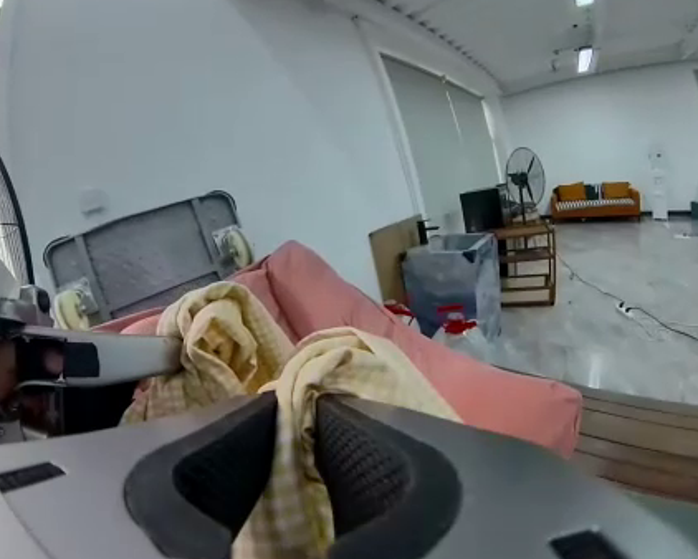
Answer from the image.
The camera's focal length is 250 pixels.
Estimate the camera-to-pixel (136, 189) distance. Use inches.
27.5
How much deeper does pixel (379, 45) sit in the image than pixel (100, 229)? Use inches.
51.0
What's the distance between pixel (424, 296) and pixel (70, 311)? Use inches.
72.1
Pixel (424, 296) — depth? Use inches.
69.2
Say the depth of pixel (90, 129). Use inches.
20.9
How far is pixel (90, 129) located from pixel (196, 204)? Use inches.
22.3
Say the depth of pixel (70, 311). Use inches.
15.5
